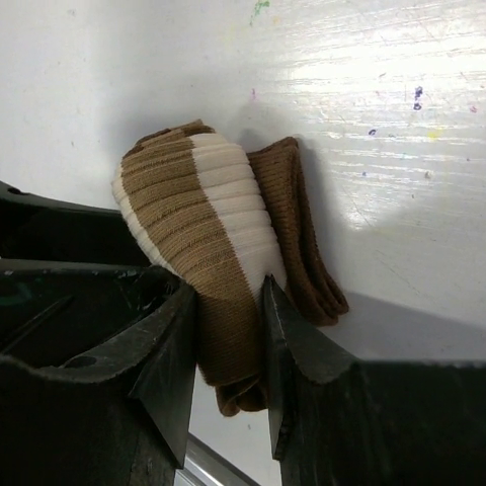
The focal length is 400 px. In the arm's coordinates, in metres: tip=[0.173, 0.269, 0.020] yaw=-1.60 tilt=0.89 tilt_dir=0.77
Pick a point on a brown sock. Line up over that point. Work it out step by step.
Brown sock: pixel (318, 299)
Where the gripper would land: (267, 275)
Gap right in the picture ≈ 0.029 m
Gap up in the picture ≈ 0.001 m
Picture right, in the arm's axes = (cos(yaw), sin(yaw)) = (cos(-1.60), sin(-1.60)) = (-0.029, -1.000)
Picture up, in the arm's axes = (-sin(yaw), cos(yaw)) = (1.000, -0.029)
Move = gap right * picture right + gap up * picture up = 0.029 * (-0.029, -1.000) + 0.001 * (1.000, -0.029) = (0.000, -0.029) m
Target = tip + move = (0.173, 0.269) + (0.000, -0.029) = (0.173, 0.240) m
Length of the move = sqrt(0.000^2 + (-0.029)^2) = 0.029 m
Lined up before the move (within 0.02 m)? 0.029 >= 0.02, so no
